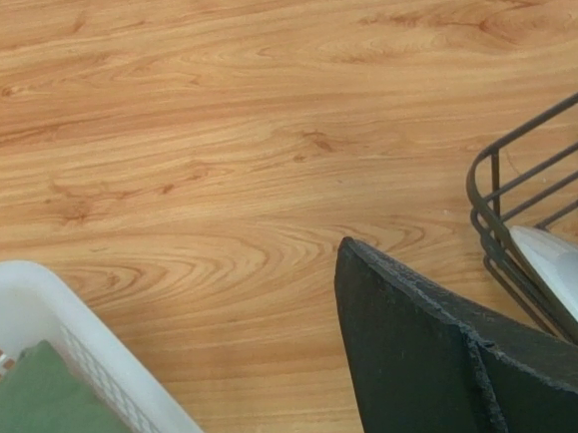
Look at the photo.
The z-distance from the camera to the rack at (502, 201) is 17.7 inches.
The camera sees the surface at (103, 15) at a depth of 21.8 inches.
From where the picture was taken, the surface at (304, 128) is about 19.0 inches away.
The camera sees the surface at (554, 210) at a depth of 17.5 inches.
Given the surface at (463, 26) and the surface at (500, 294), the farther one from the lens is the surface at (463, 26).
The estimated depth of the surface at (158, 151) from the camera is 18.9 inches.
